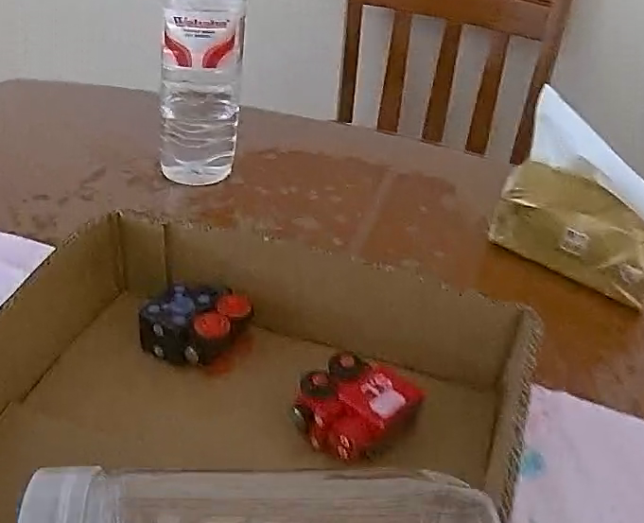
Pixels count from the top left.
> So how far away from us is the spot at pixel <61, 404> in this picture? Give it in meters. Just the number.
0.348
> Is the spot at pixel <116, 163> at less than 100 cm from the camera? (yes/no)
Yes.
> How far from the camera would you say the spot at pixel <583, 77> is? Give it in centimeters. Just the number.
119.7
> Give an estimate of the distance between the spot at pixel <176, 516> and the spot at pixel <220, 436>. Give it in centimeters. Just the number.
24.5
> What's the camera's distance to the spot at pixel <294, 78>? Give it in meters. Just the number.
1.358
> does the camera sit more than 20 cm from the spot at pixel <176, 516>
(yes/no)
No.
